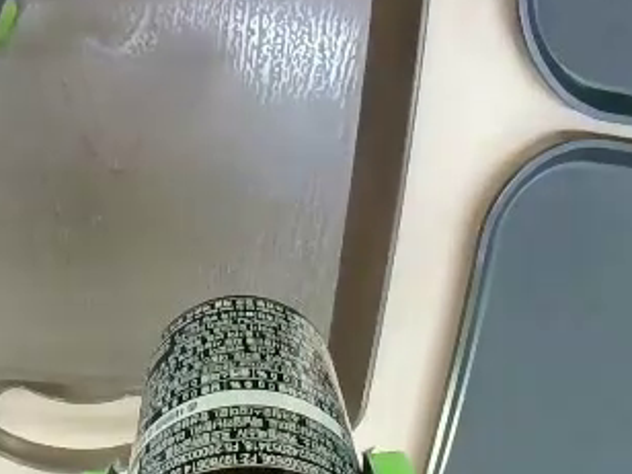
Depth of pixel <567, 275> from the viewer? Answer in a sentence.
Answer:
The estimated depth of pixel <567, 275> from the camera is 384 millimeters.
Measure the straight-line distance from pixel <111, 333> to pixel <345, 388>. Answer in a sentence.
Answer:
In the real scene, pixel <111, 333> and pixel <345, 388> are separated by 120 millimeters, point to point.
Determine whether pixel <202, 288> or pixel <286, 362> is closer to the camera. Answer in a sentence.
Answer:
Measured from the camera, the closer of pixel <202, 288> and pixel <286, 362> is pixel <286, 362>.
